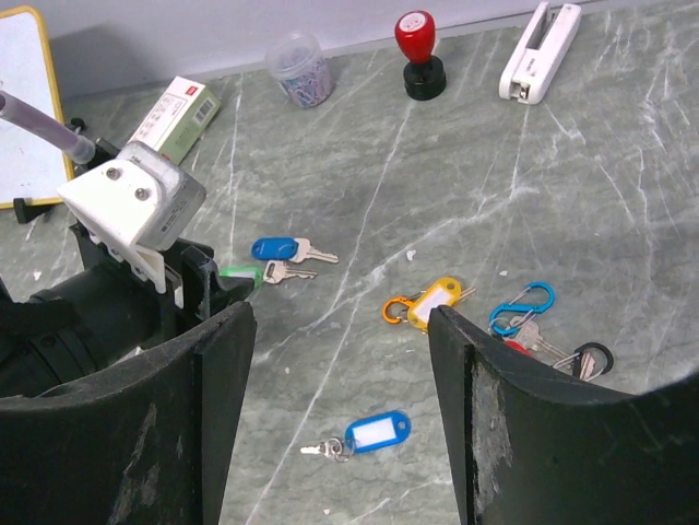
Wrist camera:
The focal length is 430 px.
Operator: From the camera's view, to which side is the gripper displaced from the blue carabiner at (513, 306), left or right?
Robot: left
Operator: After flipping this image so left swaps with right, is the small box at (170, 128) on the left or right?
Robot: right
